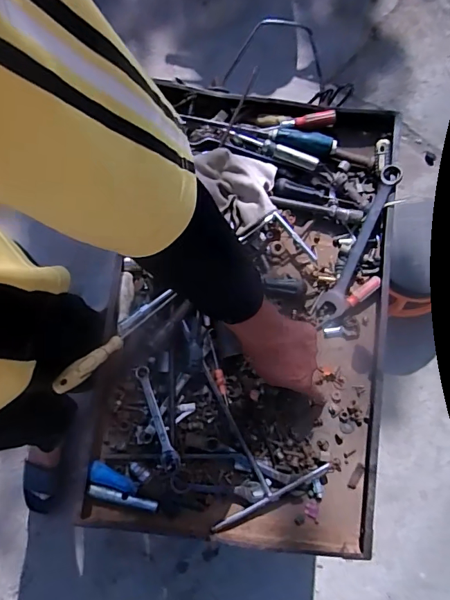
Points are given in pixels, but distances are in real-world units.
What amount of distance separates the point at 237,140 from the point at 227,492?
1.683 ft

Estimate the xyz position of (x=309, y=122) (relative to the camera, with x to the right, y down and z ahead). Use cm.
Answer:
(12.6, -26.6, 66.2)

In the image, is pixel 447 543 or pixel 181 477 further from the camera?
pixel 447 543

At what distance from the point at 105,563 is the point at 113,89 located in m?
1.286

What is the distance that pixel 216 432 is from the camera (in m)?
0.625

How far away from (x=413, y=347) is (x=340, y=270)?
2.206 feet

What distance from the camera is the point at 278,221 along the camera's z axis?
26.23 inches

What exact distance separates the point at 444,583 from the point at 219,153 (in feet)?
3.900

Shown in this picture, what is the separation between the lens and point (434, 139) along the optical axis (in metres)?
1.374

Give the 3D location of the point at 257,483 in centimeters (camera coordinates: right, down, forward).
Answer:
(4.4, 25.2, 60.8)

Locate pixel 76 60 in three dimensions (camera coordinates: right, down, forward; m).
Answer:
(-0.063, -0.101, 0.187)

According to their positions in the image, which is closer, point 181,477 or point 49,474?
point 181,477

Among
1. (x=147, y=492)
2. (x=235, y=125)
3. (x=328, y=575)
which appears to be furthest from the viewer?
(x=328, y=575)

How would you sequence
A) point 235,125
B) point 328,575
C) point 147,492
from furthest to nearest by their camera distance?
point 328,575, point 235,125, point 147,492

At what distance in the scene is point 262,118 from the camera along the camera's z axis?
68.6cm

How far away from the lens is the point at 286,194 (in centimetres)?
67.1

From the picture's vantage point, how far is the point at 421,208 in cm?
110.4

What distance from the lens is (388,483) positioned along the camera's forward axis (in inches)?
46.57

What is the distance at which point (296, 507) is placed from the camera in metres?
0.616

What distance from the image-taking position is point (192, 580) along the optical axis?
3.792 ft

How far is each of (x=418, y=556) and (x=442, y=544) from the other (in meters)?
0.069

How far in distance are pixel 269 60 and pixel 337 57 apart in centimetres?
26.7

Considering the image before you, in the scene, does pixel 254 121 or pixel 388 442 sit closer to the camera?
pixel 254 121
